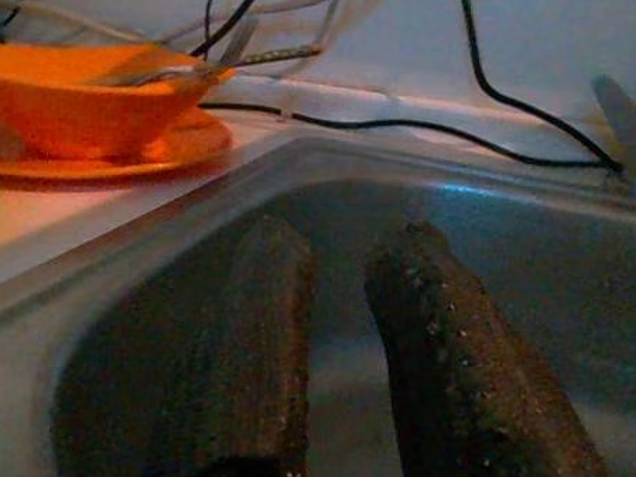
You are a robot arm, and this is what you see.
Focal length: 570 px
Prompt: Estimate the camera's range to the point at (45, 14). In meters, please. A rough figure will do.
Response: 0.58 meters.

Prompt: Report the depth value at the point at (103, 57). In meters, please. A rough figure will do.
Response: 0.44 meters.

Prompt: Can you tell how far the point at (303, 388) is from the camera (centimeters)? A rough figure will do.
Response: 6 centimeters.

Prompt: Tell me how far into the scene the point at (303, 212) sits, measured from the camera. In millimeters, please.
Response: 378 millimeters.

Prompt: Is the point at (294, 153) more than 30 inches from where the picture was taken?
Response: No.

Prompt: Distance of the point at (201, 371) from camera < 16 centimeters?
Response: Yes.

